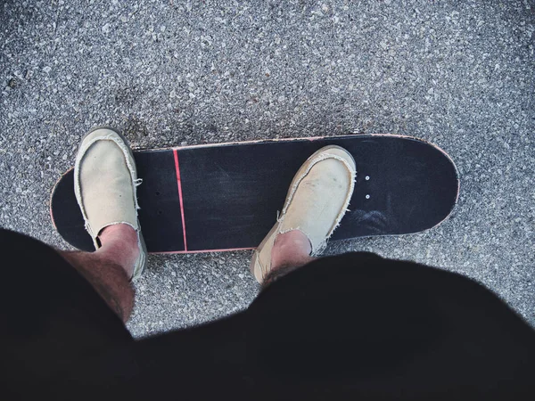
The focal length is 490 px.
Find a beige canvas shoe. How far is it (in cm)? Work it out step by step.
Pixel: (108, 186)
Opposite edges: (95, 129), (133, 277)
Size in pixels = √((133 - 95)² + (277 - 129)²) = 153 px
Real size ≈ 28.5 cm
Depth = focal length · real size / size in pixels = 490 · 28.5 / 153 = 91.3 cm
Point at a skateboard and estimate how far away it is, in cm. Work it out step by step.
Pixel: (260, 188)
Opposite edges: (50, 206), (456, 177)
Size in pixels = √((456 - 50)² + (206 - 177)²) = 407 px
Real size ≈ 79.7 cm
Depth = focal length · real size / size in pixels = 490 · 79.7 / 407 = 96.0 cm
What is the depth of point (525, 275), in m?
1.043
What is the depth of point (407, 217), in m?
0.980
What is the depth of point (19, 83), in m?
0.955
